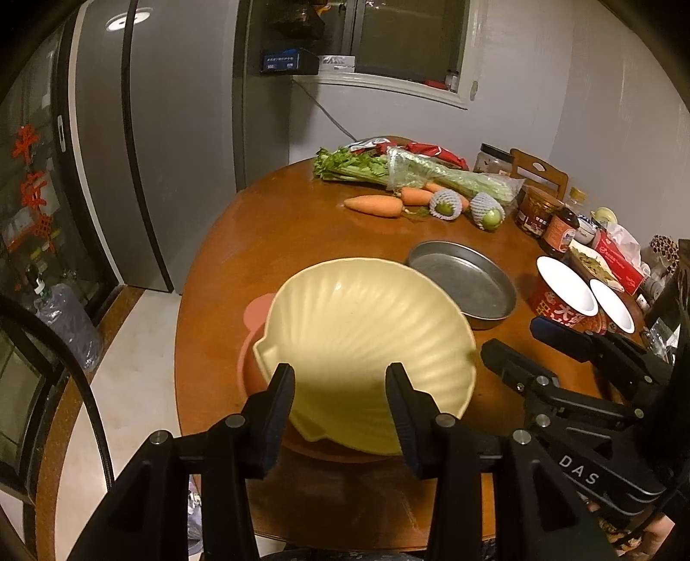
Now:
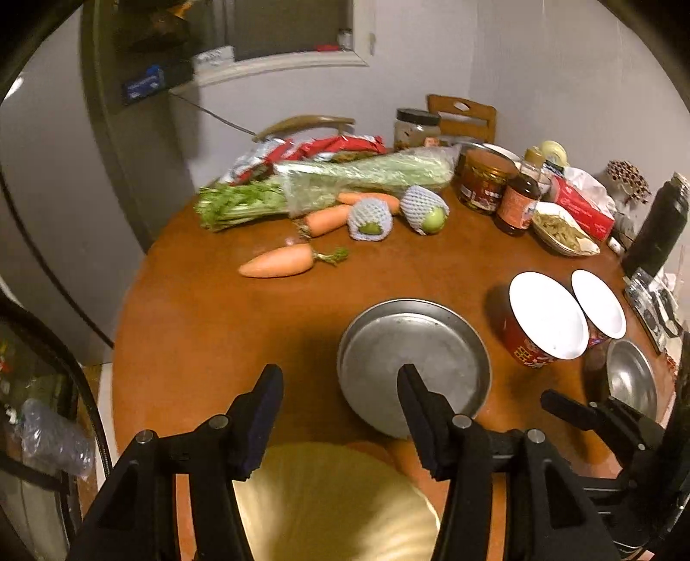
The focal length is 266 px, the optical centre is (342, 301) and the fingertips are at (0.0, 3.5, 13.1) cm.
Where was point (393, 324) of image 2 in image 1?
[449, 262]
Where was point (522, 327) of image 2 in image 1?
[544, 281]
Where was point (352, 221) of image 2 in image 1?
[433, 200]
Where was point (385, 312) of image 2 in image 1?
[445, 251]
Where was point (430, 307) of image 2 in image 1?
[478, 257]
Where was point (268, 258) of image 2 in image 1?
[369, 198]
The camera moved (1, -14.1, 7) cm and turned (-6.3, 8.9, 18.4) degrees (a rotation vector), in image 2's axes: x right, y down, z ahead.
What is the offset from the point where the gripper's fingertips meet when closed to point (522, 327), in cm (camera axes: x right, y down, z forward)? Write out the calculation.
In image 1: (544, 281)
Lens distortion: too large to triangulate
Estimated depth: about 19.4 cm
Right of the camera: about 15.8 cm
Down from the camera: about 2.2 cm
From the fingertips = (right, down, depth) - fingertips = (15.8, 2.2, 19.4) - (0.0, 3.5, 13.1) = (15.8, -1.3, 6.3) cm
Between the fingers? no
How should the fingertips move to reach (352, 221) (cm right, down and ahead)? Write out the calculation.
In image 1: (433, 200)
Lens distortion: too large to triangulate
Estimated depth: about 32.6 cm
Right of the camera: about 1.2 cm
Down from the camera: about -10.2 cm
From the fingertips = (right, down, depth) - fingertips = (1.2, -10.2, 32.6) - (0.0, 3.5, 13.1) = (1.2, -13.7, 19.5) cm
Between the fingers? no
